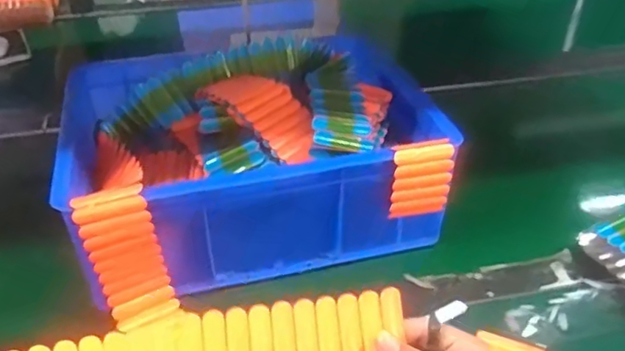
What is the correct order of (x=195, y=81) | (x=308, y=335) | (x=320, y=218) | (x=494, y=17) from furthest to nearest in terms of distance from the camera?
(x=494, y=17)
(x=195, y=81)
(x=320, y=218)
(x=308, y=335)

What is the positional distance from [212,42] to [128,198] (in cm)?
71.5

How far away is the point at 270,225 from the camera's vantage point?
2.008ft

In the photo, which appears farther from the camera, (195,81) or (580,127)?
(580,127)

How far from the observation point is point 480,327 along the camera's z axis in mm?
579

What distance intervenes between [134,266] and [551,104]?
1.559 m

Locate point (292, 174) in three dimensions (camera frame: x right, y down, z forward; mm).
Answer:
(-20, -1, 576)

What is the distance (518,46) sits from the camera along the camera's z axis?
1984 millimetres

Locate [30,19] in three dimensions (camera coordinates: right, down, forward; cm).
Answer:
(-59.7, -33.1, 123.1)

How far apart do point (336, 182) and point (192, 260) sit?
0.561ft

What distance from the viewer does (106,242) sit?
0.539m

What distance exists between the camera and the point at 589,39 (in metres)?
1.799

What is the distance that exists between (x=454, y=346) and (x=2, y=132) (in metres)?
0.778

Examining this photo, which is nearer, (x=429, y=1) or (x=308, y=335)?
(x=308, y=335)

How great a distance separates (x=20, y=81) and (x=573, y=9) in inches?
62.36

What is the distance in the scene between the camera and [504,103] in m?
1.869

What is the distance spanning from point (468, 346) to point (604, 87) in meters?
1.538

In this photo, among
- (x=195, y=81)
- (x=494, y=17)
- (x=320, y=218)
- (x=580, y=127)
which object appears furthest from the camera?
(x=494, y=17)

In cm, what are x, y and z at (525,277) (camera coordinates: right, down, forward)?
(23.2, 11.2, 63.5)

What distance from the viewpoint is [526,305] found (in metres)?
0.602

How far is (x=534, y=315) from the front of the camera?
591mm

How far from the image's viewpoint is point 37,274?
0.922 metres

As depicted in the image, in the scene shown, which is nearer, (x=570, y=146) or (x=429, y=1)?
(x=570, y=146)
